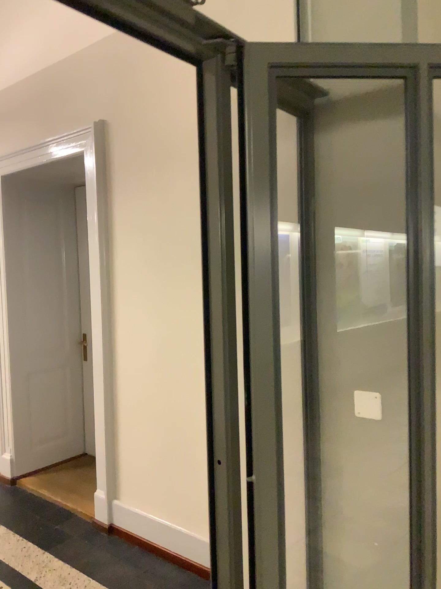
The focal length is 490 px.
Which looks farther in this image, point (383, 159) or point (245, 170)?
point (383, 159)

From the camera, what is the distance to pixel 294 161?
3.73ft

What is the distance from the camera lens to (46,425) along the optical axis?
4.01 metres

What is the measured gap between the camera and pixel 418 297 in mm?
1120

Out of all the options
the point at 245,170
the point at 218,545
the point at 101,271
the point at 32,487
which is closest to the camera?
the point at 245,170

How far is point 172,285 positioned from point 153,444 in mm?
936

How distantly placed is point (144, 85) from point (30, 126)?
122 centimetres

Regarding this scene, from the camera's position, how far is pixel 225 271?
122cm

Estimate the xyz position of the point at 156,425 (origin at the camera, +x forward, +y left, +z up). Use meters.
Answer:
(2.81, 0.36, -0.79)

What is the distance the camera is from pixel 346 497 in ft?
5.10

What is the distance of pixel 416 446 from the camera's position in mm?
1152

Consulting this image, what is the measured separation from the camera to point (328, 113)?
1166 mm

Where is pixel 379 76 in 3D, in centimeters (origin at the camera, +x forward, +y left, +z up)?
(114, -37, 50)

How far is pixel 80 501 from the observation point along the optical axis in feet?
11.0

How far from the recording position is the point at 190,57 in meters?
1.16

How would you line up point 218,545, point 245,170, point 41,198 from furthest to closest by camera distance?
1. point 41,198
2. point 218,545
3. point 245,170

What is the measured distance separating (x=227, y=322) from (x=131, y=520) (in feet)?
7.29

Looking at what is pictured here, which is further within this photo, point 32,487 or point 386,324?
point 32,487

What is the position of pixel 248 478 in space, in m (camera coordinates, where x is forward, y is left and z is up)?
(1.16, -0.07, -0.45)

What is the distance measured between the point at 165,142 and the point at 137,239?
57cm

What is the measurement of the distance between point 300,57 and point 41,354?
346cm

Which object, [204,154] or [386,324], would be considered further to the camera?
[386,324]

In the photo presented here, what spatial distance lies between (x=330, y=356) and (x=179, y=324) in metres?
1.56
